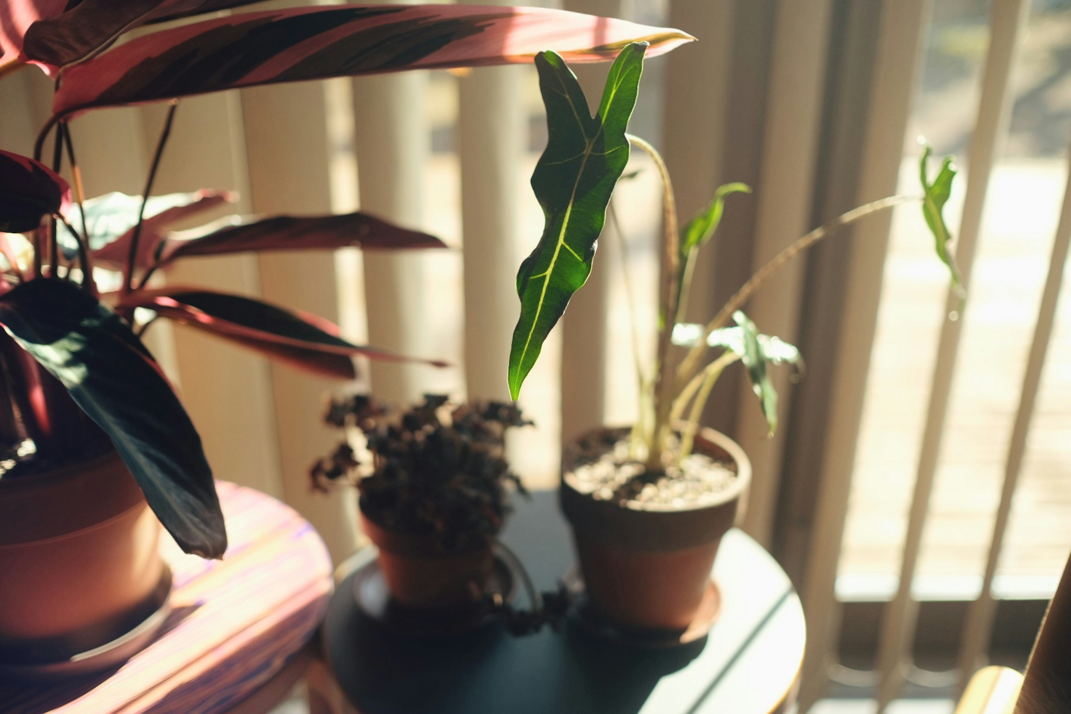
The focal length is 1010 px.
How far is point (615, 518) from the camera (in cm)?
61.9
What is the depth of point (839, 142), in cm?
85.9
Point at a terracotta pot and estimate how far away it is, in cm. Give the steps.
Position in the image: (652, 547)
Endpoints: (590, 605), (747, 457)
Apparent span = sqrt((747 - 590)^2 + (605 - 457)^2) = 216 px
Actual span: about 13.6 cm
Distance = focal length * actual span / apparent span = 1010 * 13.6 / 216 = 63.6 cm
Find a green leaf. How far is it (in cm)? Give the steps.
Position in the image: (570, 193)
Endpoints: (515, 398), (628, 45)
Apparent span = sqrt((628 - 515)^2 + (398 - 45)^2) = 371 px
Actual span: about 16.3 cm
Distance = focal length * actual span / apparent span = 1010 * 16.3 / 371 = 44.4 cm
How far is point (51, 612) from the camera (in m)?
0.578
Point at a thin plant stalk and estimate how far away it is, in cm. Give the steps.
Position in the image: (665, 304)
Endpoints: (656, 150), (659, 468)
Apparent span = sqrt((659 - 656)^2 + (468 - 150)^2) = 318 px
Actual span: about 20.2 cm
Distance = focal length * actual span / apparent span = 1010 * 20.2 / 318 = 64.2 cm
